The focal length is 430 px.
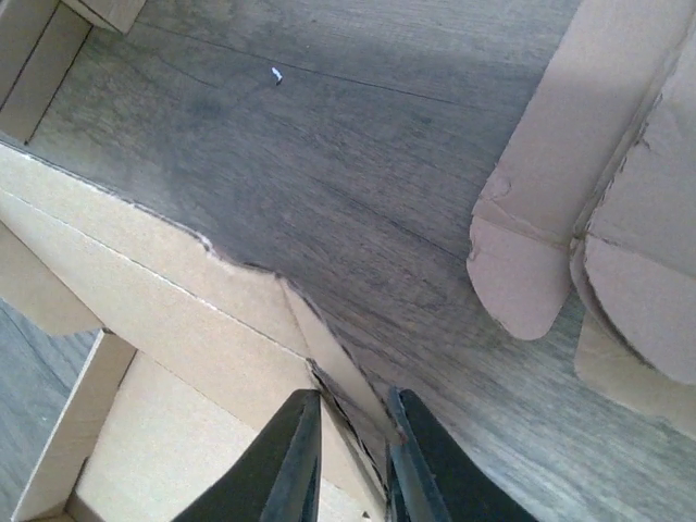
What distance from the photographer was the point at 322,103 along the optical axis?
0.281 meters

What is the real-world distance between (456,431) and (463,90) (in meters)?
0.185

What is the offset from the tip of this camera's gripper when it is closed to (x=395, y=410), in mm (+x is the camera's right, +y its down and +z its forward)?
(8, -5, -11)

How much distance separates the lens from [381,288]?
0.237m

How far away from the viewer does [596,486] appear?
178 mm

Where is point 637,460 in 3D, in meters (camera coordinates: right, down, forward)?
(0.122, 0.083, 0.175)

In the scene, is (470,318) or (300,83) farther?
(300,83)

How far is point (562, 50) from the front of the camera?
223 millimetres

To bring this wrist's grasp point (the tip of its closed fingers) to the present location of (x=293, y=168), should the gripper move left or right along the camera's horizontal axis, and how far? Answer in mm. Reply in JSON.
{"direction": "left", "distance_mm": 36}

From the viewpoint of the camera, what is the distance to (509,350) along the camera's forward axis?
8.01 inches

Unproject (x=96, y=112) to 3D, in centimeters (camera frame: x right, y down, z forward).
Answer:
(-22.7, -13.5, 38.1)

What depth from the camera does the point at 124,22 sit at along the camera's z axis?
1.260ft

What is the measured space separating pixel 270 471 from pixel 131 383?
27.2 cm

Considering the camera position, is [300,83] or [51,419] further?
[51,419]

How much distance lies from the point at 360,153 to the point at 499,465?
0.185 metres

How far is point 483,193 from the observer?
0.722ft

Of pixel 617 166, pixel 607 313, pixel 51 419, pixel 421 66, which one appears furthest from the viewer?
pixel 51 419

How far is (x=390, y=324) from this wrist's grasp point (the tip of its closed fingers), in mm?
137

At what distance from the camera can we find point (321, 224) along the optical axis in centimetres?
26.1

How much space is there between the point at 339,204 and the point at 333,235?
0.019 m

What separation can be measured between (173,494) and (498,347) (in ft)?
0.701

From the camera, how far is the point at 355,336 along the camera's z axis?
0.236m

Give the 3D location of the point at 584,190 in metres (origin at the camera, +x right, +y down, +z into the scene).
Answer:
(0.114, -0.034, 0.201)

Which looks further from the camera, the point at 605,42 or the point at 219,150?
the point at 219,150

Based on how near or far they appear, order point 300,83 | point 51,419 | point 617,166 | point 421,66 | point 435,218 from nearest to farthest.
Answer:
point 617,166 → point 435,218 → point 421,66 → point 300,83 → point 51,419

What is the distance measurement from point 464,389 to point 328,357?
0.444 feet

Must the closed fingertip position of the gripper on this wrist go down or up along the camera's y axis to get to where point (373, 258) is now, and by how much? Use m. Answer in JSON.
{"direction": "up", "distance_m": 0.036}
